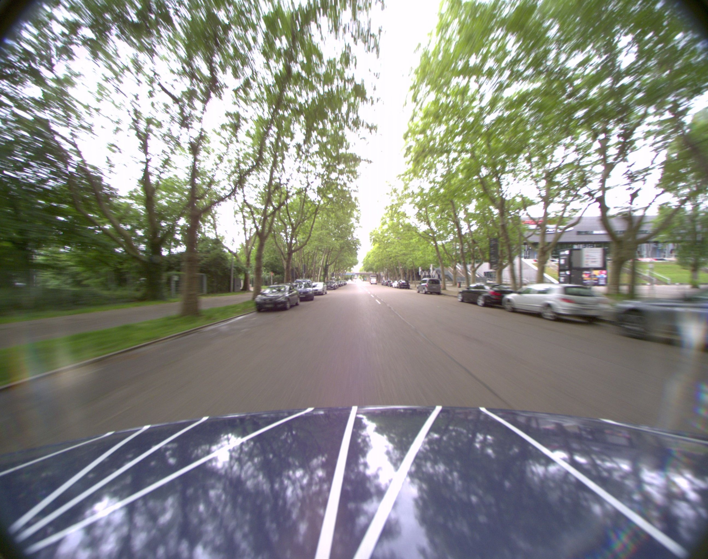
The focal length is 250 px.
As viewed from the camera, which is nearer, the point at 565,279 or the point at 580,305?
the point at 580,305

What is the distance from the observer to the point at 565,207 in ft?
100

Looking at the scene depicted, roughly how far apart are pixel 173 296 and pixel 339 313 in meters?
16.3

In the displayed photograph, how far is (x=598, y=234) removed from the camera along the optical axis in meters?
57.7

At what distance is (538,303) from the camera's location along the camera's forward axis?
10139 millimetres

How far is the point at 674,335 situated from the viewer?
5802 mm

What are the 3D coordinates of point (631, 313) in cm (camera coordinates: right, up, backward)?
(750, -86, -677)

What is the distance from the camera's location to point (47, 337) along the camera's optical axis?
25.2ft

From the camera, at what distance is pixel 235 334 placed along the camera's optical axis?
26.5 ft

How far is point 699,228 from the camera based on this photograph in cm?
3049

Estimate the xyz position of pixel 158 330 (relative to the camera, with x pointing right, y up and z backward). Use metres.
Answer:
(-6.79, -1.65, -8.56)

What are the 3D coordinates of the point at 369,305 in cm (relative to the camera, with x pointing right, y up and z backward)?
(87, -139, -1501)

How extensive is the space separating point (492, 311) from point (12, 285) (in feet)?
85.3

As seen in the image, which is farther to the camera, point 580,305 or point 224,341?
point 580,305

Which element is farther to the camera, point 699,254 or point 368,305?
point 699,254

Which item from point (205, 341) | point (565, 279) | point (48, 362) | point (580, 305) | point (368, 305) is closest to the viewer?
point (48, 362)

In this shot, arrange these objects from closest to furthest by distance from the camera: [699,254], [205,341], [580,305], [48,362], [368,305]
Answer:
[48,362], [205,341], [580,305], [368,305], [699,254]

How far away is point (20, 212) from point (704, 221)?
61899 millimetres

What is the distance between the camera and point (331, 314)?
12.2 metres

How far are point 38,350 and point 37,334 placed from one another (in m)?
2.97

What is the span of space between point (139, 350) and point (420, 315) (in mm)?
9450

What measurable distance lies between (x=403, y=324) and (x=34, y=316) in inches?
590

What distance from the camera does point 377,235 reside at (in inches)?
2250
